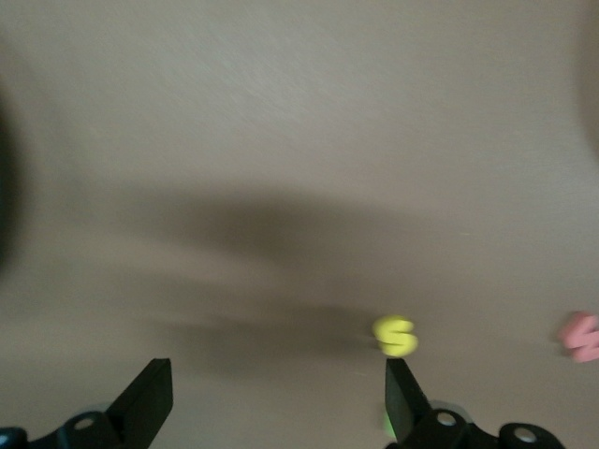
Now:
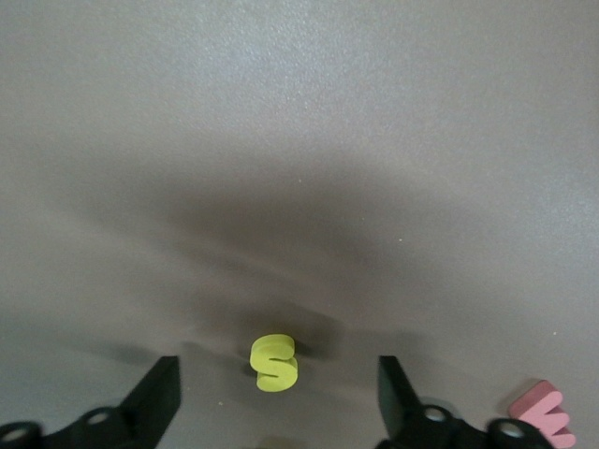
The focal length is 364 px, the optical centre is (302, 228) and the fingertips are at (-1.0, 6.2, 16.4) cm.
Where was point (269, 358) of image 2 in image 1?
[392, 331]
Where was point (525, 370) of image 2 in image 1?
[562, 307]
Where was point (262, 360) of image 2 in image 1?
[386, 334]
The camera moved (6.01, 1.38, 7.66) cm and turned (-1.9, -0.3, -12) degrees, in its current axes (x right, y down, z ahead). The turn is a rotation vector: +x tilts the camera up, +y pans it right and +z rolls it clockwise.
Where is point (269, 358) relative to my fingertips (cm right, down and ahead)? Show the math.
In image 1: (392, 331)
Lens distortion: small
With the camera's turn undone = (392, 331) rotated by (1.9, 0.3, 12) degrees = (371, 335)
Disparity in x = 371 - 269 = 102 px
Pixels from centre = 371 - 302 = 69 px
Depth = (focal length · move right - pixels from centre · move ahead) / disparity = (364 · 6.01 - 69 · 7.66) / 102 = (2187.64 - 528.54) / 102 = 1659.1 / 102 = 16.3 cm
Right of the camera = (x - centre x) · depth / focal length = (269 - 302) · 16.3 / 364 = -1.5 cm
Down from the camera = (y - centre y) · depth / focal length = (358 - 228) · 16.3 / 364 = 5.8 cm
Offset = (right, down, depth) - fingertips = (-1.5, 5.8, 16.3) - (-1.0, 6.2, 16.4) = (-0.5, -0.4, -0.1) cm
Is that point where the fingertips would close? yes
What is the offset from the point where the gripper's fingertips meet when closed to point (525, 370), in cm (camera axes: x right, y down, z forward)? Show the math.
In image 1: (562, 307)
Lens distortion: small
With the camera's turn undone = (562, 307) rotated by (1.9, 0.3, 12) degrees = (542, 347)
Disparity in y = 347 - 370 = -23 px
Pixels from centre = 347 - 228 = 119 px
Depth = (focal length · move down - pixels from centre · move ahead) / disparity = (364 · 1.38 - 119 · 7.66) / (-23) = (502.32 - 911.54) / (-23) = -409.22 / (-23) = 17.8 cm
Right of the camera ≈ 11.1 cm
Down from the camera ≈ 7.1 cm
Offset = (right, down, depth) - fingertips = (11.1, 7.1, 17.8) - (-1.0, 6.2, 16.4) = (12.1, 0.9, 1.4) cm
Is that point where the fingertips would close? no
